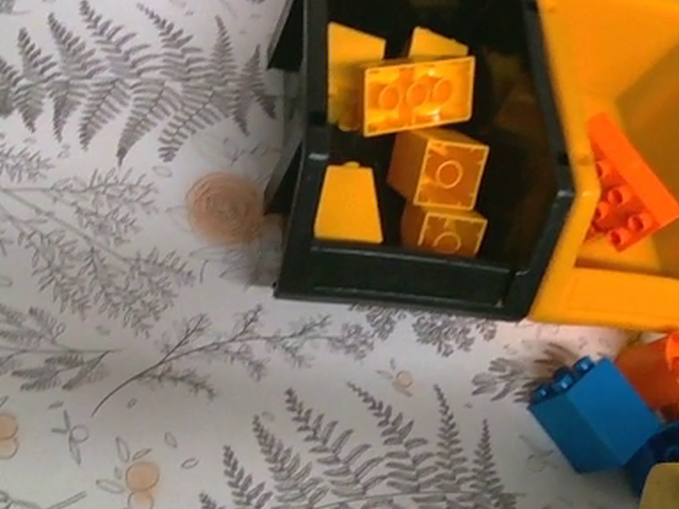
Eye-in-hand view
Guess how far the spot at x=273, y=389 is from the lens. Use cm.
The depth of the spot at x=273, y=389 is 30.4cm.
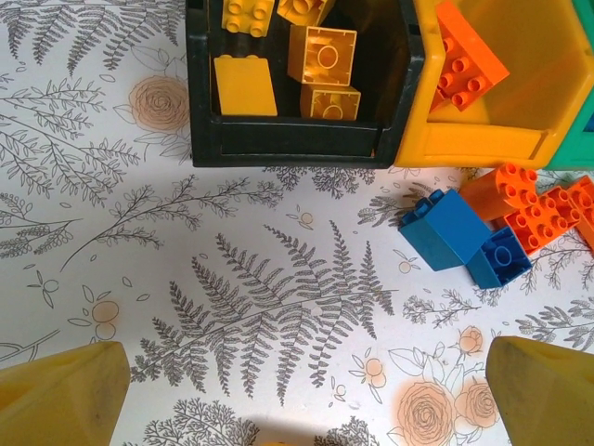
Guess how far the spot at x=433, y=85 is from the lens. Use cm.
The depth of the spot at x=433, y=85 is 19.5cm.
